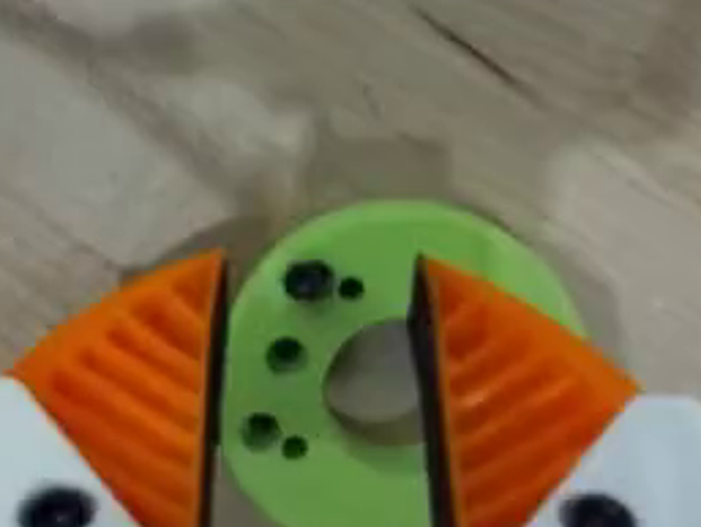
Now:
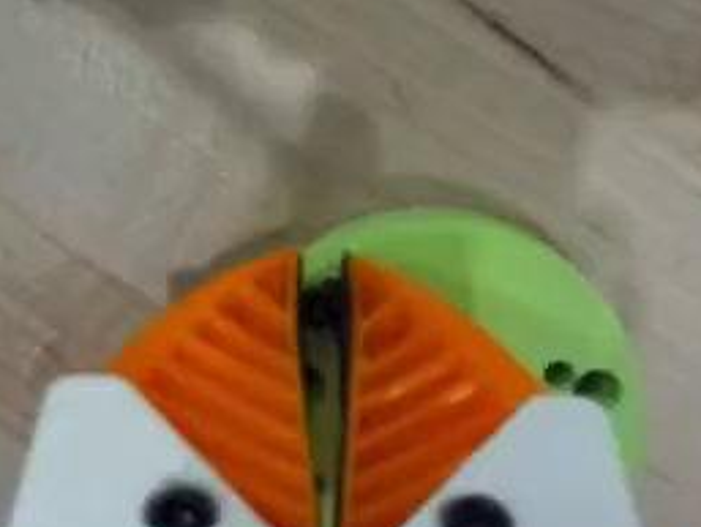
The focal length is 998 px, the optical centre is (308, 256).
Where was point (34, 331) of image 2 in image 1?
[41, 313]
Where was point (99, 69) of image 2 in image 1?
[101, 76]
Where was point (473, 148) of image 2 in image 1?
[434, 146]
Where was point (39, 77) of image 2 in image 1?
[47, 83]
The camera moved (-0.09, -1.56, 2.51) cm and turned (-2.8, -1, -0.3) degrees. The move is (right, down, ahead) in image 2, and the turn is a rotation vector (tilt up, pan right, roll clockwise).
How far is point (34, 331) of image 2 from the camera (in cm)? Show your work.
Match in image 1: (41, 313)
Lens distortion: small
With the camera's turn undone = (41, 313) rotated by (2.8, 1, 0.3) degrees = (60, 263)
Disparity in y = 263 - 331 = -68 px
Pixels from centre = 263 - 256 = 7 px
Depth = (focal length × move down - pixels from centre × move ahead) / disparity = (998 × (-1.56) - 7 × 2.51) / (-68) = (-1556.88 - 17.57) / (-68) = -1574.45 / (-68) = 23.2 cm
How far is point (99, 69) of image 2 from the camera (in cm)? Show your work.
Match in image 1: (101, 76)
Lens distortion: small
With the camera's turn undone = (101, 76) rotated by (2.8, 1, 0.3) degrees = (118, 25)
Disparity in y = 25 - 69 = -44 px
Pixels from centre = 25 - 256 = -231 px
Depth = (focal length × move down - pixels from centre × move ahead) / disparity = (998 × (-1.56) - (-231) × 2.51) / (-44) = (-1556.88 - (-579.81)) / (-44) = -977.07 / (-44) = 22.2 cm
